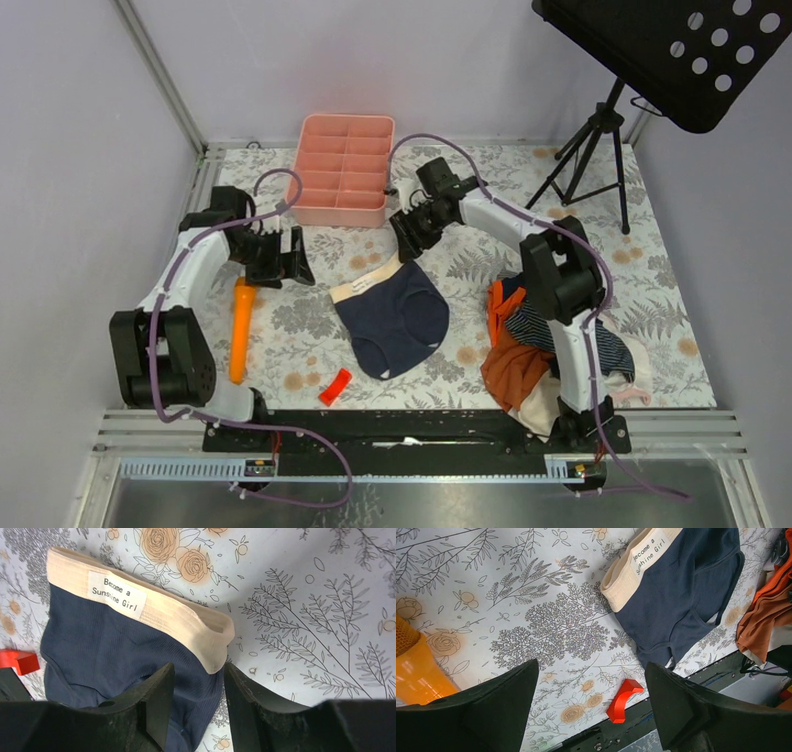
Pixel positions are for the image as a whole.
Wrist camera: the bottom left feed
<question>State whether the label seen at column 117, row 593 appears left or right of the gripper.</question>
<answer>left</answer>
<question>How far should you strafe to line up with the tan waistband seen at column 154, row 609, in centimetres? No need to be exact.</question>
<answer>4 to the left</answer>
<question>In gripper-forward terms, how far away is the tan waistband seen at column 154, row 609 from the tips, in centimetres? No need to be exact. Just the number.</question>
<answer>6</answer>
